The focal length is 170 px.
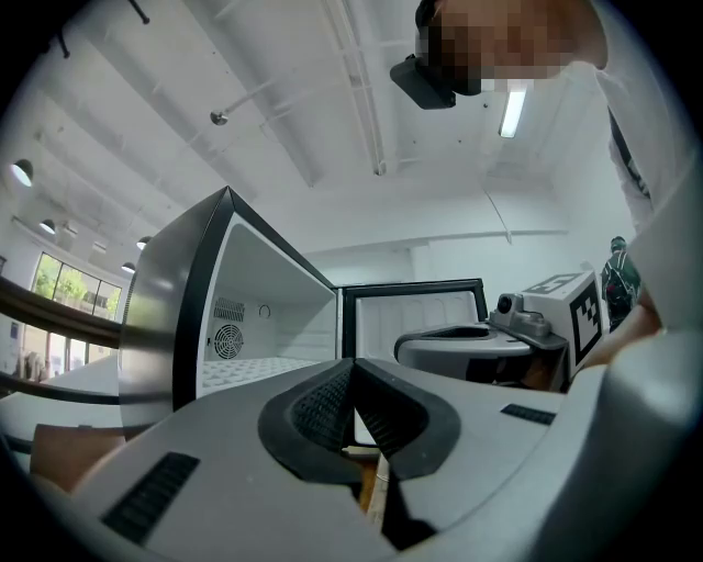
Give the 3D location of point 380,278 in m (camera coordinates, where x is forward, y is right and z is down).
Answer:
(3.030, 0.506, -0.006)

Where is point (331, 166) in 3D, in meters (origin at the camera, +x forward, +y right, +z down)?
(2.537, -0.380, -1.944)

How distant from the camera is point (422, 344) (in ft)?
0.393

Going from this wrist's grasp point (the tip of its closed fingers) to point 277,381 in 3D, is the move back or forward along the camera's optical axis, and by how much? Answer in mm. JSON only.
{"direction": "back", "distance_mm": 35}

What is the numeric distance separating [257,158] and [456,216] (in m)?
3.266

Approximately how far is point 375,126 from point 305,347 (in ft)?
8.673

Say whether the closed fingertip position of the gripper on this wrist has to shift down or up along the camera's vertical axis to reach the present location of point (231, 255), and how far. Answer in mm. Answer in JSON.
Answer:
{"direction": "up", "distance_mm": 93}

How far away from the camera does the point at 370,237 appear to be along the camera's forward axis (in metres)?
2.193

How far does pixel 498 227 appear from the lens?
1767mm

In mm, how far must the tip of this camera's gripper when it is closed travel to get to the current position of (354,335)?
396

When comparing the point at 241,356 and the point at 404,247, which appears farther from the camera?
the point at 404,247

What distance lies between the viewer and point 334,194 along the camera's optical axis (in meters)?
2.629

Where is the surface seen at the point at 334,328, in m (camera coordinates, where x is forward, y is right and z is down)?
(0.498, -0.058, 0.155)

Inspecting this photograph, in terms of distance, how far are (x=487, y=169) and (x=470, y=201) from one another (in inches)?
30.94

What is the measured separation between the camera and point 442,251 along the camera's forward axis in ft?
6.414

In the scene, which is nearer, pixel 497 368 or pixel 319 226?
pixel 497 368

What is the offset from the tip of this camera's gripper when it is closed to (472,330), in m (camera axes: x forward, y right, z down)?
(0.035, 0.115, 0.001)

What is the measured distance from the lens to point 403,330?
474 mm

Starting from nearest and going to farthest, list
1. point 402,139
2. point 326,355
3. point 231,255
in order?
point 231,255 < point 326,355 < point 402,139

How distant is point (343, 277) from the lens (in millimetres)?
3188

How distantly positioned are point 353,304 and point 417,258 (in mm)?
2251

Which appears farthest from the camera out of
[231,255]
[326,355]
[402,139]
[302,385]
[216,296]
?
[402,139]

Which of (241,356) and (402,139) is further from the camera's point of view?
(402,139)

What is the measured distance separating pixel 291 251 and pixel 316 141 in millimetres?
2769

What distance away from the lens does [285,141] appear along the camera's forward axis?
76.94 inches

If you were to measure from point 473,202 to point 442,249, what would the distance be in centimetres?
94.6

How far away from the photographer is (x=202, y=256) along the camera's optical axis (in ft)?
0.440
